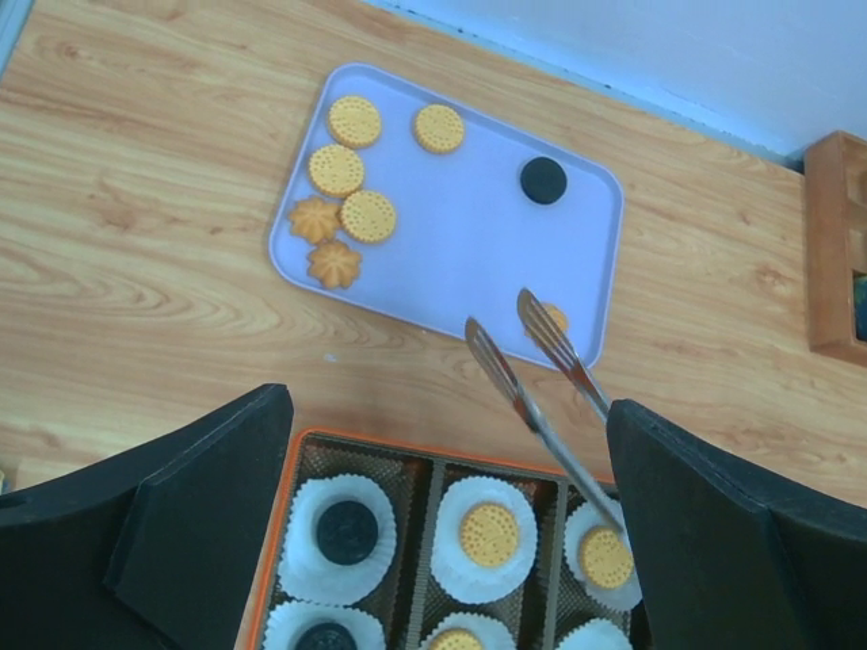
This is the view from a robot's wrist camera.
(1) I'm about to grab the golden cookie at [332, 163]. How wide is it? In cm, please. No need to be exact. Return JSON.
Solution: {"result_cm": 5}
(2) How long is it, the lilac tray? In cm, please. No need to be exact. Return JSON.
Solution: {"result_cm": 31}
(3) Please tell me the depth of the lilac tray as seen from the camera. In cm, please. No need to be exact. Return JSON.
Solution: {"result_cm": 54}
